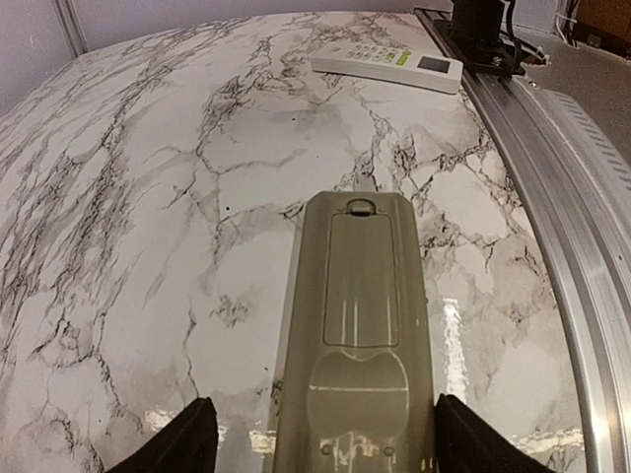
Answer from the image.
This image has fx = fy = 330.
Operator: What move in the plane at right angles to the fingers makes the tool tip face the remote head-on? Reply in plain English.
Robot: To aim the arm at the remote, jog it 6.9 cm right and 12.2 cm up.
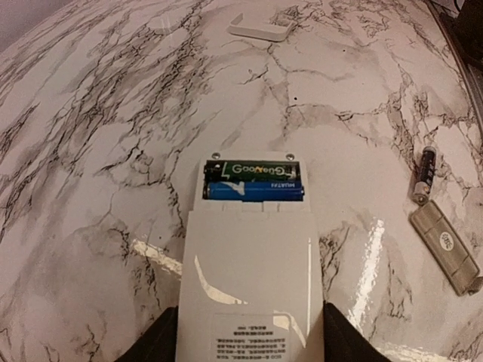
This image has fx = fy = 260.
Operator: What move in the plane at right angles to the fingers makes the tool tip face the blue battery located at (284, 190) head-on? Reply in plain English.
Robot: To aim the arm at the blue battery, jog it 1.6 cm right and 3.7 cm up.
